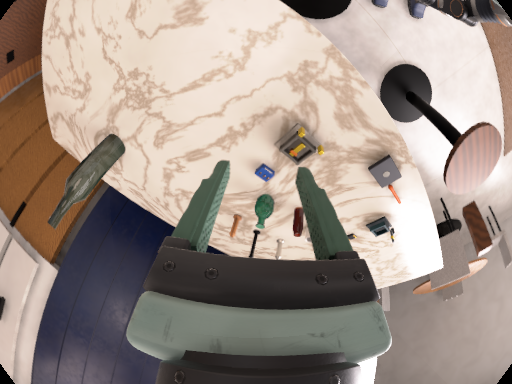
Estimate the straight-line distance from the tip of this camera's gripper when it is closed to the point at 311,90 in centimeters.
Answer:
18.6

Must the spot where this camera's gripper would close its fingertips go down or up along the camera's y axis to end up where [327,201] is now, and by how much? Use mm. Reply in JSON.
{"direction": "down", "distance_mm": 25}

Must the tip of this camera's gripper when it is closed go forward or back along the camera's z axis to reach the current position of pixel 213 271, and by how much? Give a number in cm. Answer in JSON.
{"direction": "back", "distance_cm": 11.1}

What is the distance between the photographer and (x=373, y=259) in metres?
0.630

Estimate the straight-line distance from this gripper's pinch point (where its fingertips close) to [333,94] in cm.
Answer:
19.8

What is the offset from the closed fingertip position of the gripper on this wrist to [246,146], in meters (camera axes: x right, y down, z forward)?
(-0.026, -0.073, 0.198)

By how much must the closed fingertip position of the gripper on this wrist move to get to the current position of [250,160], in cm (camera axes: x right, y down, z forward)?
(-1.9, -4.8, 22.4)

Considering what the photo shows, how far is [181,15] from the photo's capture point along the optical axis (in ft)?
0.598

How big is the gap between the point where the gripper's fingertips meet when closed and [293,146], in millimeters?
189

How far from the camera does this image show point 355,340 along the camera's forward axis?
0.035 m

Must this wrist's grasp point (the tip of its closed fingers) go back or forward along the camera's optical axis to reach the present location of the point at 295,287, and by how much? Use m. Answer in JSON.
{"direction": "back", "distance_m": 0.114}

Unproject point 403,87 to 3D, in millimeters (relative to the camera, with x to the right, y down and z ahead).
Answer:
(959, -679, 800)

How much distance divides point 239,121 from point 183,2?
24.5 centimetres

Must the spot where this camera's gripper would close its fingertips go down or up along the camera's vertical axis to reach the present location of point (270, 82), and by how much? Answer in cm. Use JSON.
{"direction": "up", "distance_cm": 15.6}

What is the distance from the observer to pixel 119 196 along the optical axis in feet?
3.571

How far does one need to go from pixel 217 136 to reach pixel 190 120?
0.216 ft

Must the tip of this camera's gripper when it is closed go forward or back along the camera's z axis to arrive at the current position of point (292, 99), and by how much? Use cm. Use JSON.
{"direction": "forward", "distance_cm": 10.7}

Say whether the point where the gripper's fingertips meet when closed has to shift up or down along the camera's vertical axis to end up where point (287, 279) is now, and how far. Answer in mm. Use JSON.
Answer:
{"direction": "down", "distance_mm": 47}

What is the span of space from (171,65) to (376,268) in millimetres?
1029

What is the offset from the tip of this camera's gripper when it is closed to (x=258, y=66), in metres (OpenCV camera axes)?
(-0.003, -0.176, 0.075)
